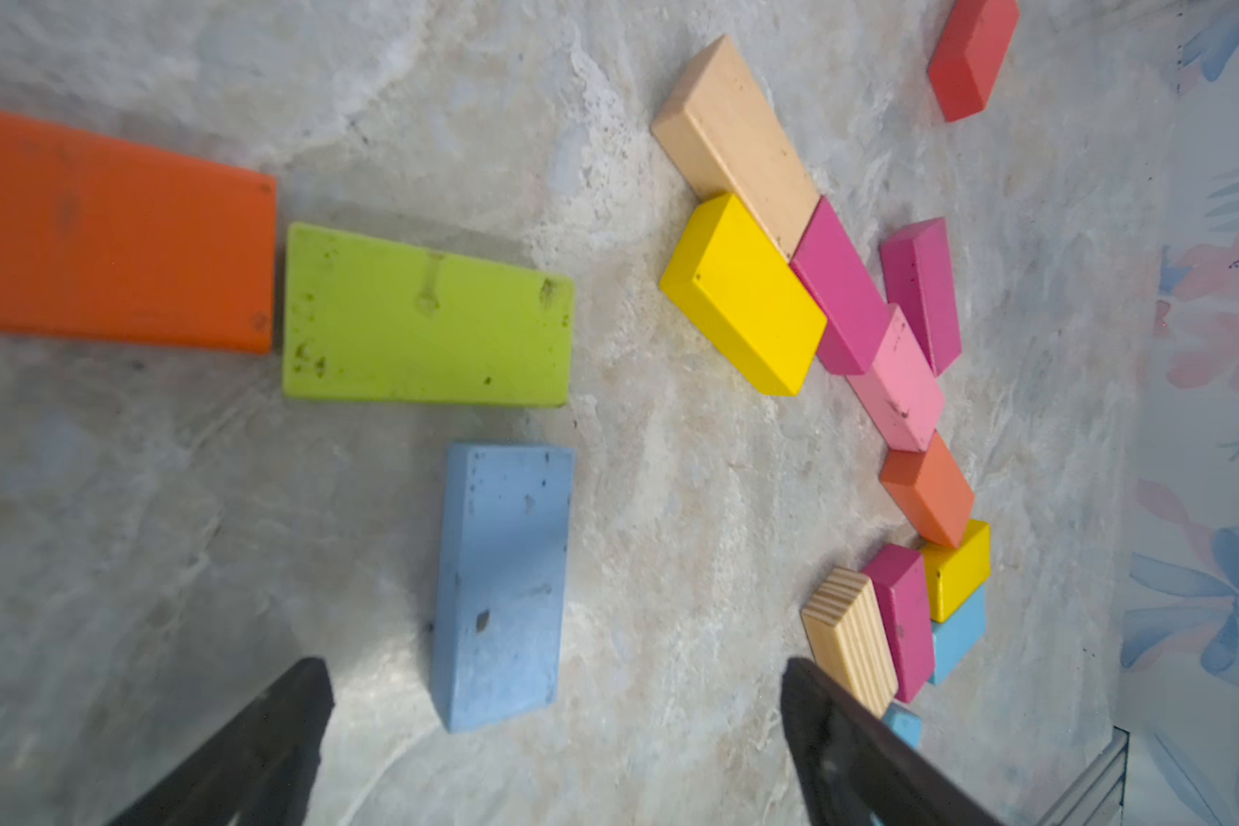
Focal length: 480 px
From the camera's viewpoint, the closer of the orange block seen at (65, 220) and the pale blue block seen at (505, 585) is the orange block.
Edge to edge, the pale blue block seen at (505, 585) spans 1 inch.
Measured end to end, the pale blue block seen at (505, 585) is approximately 2 inches.
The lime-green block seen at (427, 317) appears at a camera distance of 4 inches.
